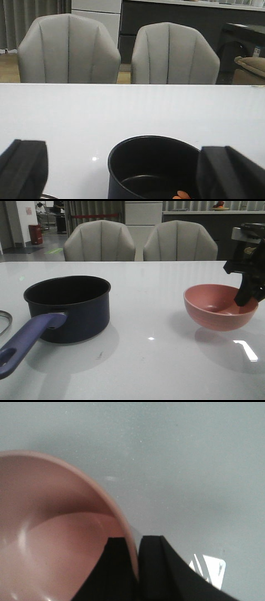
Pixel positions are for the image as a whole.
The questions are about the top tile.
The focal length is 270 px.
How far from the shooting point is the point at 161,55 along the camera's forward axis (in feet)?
4.760

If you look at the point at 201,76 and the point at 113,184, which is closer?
the point at 113,184

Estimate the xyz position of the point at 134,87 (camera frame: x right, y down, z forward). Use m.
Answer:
(0.008, -0.040, 0.960)

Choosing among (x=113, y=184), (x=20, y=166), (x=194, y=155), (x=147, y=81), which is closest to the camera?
(x=20, y=166)

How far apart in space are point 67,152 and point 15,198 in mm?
515

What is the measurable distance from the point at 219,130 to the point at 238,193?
683mm

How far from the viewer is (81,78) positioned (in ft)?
4.571

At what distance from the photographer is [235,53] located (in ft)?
6.807

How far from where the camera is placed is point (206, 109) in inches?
33.36

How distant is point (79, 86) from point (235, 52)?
154.4 centimetres

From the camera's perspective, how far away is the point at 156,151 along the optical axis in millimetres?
497

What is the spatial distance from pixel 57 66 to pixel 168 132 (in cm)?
84.1

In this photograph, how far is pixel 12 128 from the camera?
0.639 m

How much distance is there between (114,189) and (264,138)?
494mm

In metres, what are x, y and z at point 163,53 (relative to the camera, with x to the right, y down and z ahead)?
(0.163, -0.245, 1.456)

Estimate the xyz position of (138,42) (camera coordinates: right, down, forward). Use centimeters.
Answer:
(2.8, -28.4, 137.2)

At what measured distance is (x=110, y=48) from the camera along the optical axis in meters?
1.329

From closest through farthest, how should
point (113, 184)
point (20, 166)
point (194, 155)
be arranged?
point (20, 166), point (113, 184), point (194, 155)

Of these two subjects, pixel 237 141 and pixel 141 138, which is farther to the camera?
pixel 237 141

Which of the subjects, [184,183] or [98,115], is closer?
[184,183]

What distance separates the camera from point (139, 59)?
52.45 inches

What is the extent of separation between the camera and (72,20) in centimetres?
136.3

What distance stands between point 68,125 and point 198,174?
0.598 metres
